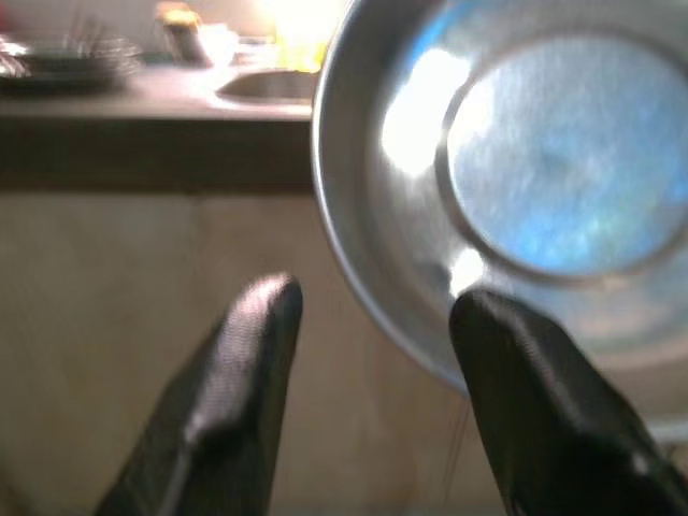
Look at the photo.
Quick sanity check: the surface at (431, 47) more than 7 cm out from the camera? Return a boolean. true
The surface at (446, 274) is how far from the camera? 15.0 cm
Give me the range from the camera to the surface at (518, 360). 7.1 cm
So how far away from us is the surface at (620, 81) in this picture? 14.9 cm
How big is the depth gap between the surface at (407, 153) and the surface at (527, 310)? 8.1 cm
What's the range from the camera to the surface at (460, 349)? 10.0 cm
